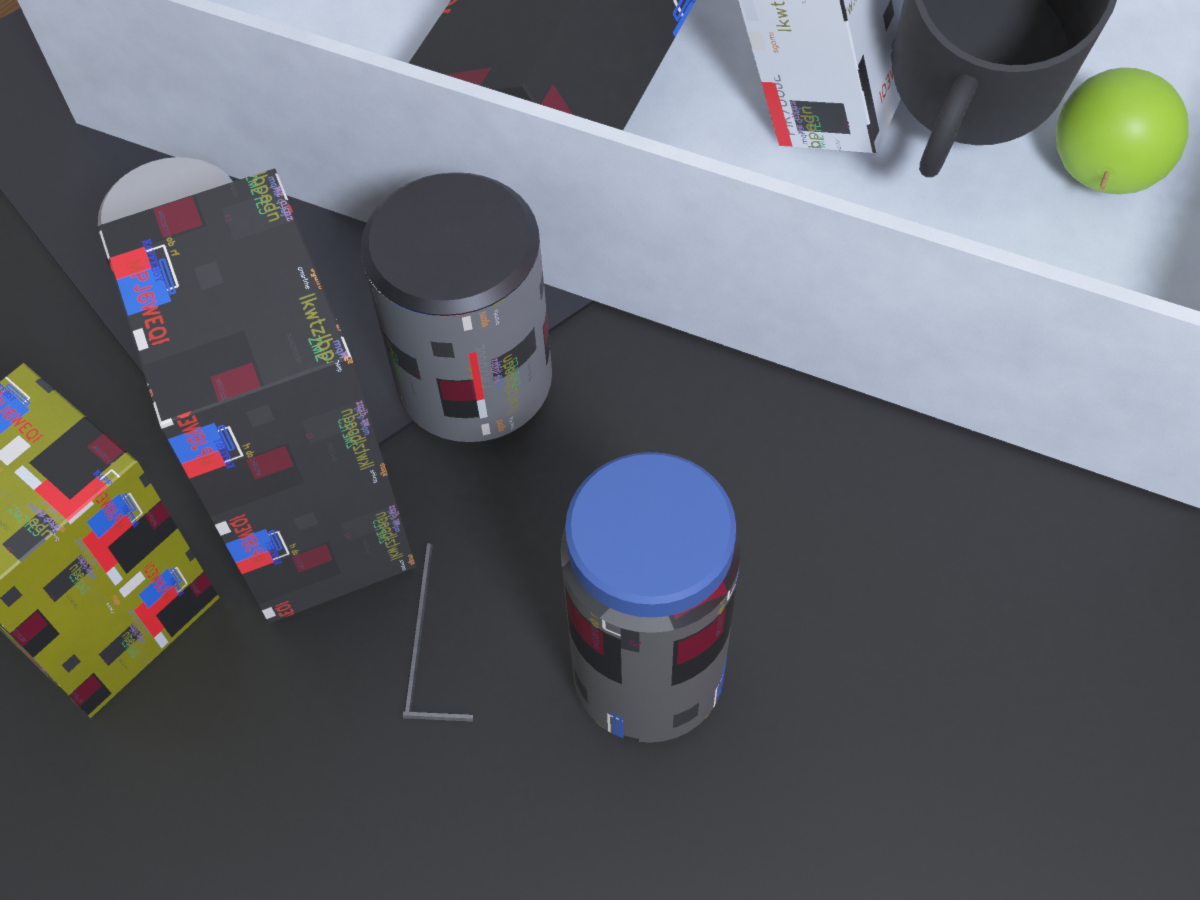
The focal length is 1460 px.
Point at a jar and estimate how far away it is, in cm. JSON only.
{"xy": [649, 593], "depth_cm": 48.8}
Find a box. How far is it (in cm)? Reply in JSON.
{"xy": [258, 391], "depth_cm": 49.7}
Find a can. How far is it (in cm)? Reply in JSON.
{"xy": [460, 304], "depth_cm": 58.6}
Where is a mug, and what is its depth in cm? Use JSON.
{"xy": [982, 83], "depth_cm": 64.2}
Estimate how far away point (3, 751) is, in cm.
61.3
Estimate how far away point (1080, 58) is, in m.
0.638
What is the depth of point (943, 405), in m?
0.670
